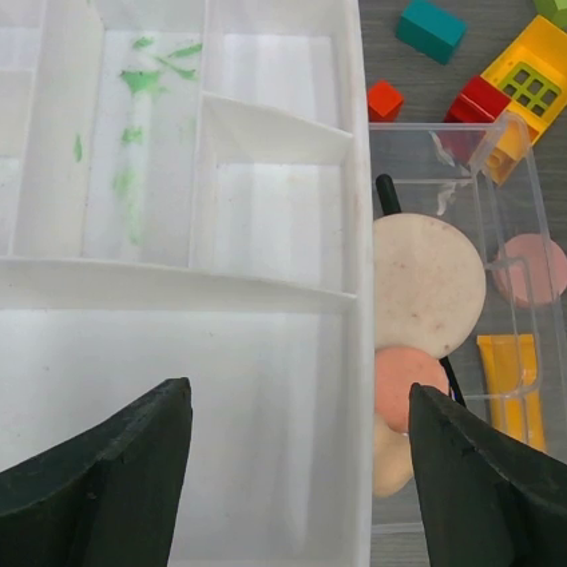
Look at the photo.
Q1. Relative to the gripper, how far over to the left or right is the white divided plastic organizer tray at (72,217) in inches? Positive means left.
A1. 3.3

Q2. Would the gripper still be short of the white divided plastic organizer tray after advancing 1 inch in the direction it points? Return a boolean.
A2. True

